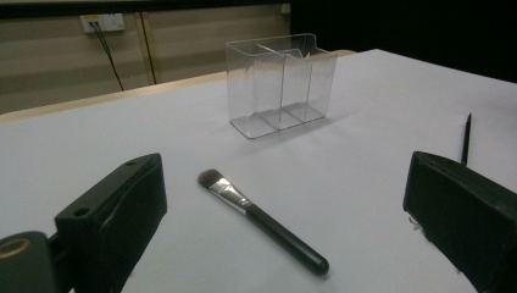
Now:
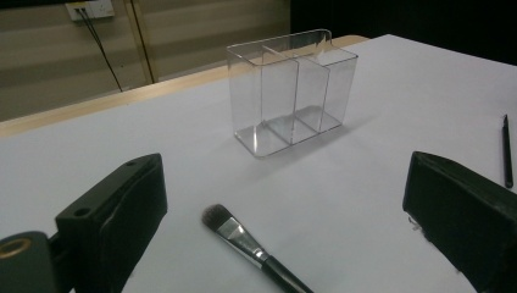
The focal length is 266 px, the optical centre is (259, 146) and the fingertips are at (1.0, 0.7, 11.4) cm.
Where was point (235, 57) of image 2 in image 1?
[232, 52]
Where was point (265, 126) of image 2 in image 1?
[256, 115]
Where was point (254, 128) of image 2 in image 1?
[246, 117]
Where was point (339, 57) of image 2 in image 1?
[321, 56]
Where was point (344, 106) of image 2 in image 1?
[326, 102]
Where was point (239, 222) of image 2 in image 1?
[230, 183]
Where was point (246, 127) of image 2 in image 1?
[240, 116]
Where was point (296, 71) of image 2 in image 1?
[283, 64]
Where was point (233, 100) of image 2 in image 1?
[229, 91]
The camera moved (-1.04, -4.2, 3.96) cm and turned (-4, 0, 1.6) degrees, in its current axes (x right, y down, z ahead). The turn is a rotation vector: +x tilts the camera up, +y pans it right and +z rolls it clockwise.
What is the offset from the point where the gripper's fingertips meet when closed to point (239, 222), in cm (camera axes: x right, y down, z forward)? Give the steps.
Same point in image 1: (230, 183)
Lens distortion: small
Corrected for the turn = (230, 183) rotated by (4, 0, -1.6) degrees = (231, 165)
Disparity in y = 165 - 222 = -57 px
Pixels from centre = 165 - 146 = 19 px
Depth = (focal length * move down - pixels from centre * move ahead) / disparity = (266 * (-4.2) - 19 * 3.96) / (-57) = (-1117.2 - 75.24) / (-57) = -1192.44 / (-57) = 20.9 cm
Right of the camera = (x - centre x) * depth / focal length = (239 - 259) * 20.9 / 266 = -1.6 cm
Down from the camera = (y - centre y) * depth / focal length = (222 - 146) * 20.9 / 266 = 6.0 cm
Offset = (right, down, depth) - fingertips = (-1.6, 6.0, 20.9) - (1.0, 0.7, 11.4) = (-2.6, 5.3, 9.5) cm
Between the fingers? no
